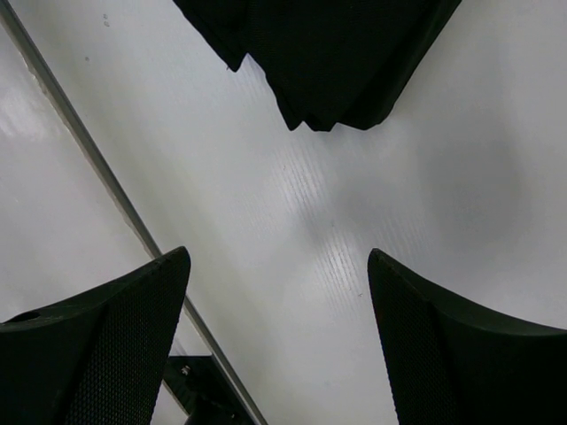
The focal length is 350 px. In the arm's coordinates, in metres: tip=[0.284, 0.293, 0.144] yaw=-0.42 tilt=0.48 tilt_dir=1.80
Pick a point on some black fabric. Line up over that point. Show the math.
Black fabric: pixel (339, 59)
Spot straight below the gripper: (336, 156)
Error right in the picture ≈ 0.011 m
Error up in the picture ≈ 0.073 m
Picture right, in the arm's axes = (cos(yaw), sin(yaw)) = (cos(-0.42), sin(-0.42)) = (0.913, -0.408)
Picture up, in the arm's axes = (-sin(yaw), cos(yaw)) = (0.408, 0.913)
Move = error right · picture right + error up · picture up = 0.011 · (0.913, -0.408) + 0.073 · (0.408, 0.913) = (0.040, 0.062) m
Target = tip + move = (0.284, 0.293) + (0.040, 0.062) = (0.324, 0.355) m
Distance to move = √(0.040² + 0.062²) = 0.074 m
Lined up already (within 0.02 m)? 0.074 ≥ 0.02, so no
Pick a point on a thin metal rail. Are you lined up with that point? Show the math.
Thin metal rail: pixel (28, 49)
Spot straight below the gripper: (336, 156)
Error right in the picture ≈ -0.275 m
Error up in the picture ≈ 0.069 m
Picture right, in the arm's axes = (cos(yaw), sin(yaw)) = (cos(-0.42), sin(-0.42)) = (0.913, -0.408)
Picture up, in the arm's axes = (-sin(yaw), cos(yaw)) = (0.408, 0.913)
Move = error right · picture right + error up · picture up = -0.275 · (0.913, -0.408) + 0.069 · (0.408, 0.913) = (-0.223, 0.175) m
Target = tip + move = (0.284, 0.293) + (-0.223, 0.175) = (0.061, 0.468) m
Distance to move = √((-0.223)² + 0.175²) = 0.283 m
Lined up (within 0.02 m)? 0.283 ≥ 0.02, so no
